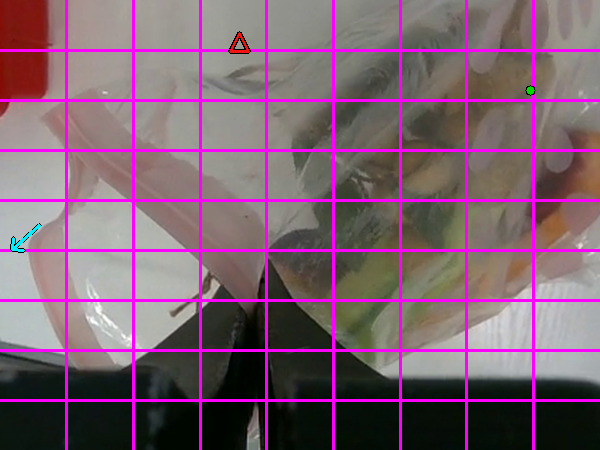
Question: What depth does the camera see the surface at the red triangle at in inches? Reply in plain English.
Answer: Maybe 16.6 inches.

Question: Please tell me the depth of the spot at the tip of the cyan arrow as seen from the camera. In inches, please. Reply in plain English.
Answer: About 19.1 inches.

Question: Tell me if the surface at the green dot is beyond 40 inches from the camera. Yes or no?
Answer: No

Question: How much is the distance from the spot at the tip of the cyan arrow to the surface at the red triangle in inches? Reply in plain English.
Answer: It's about 11.1 inches.

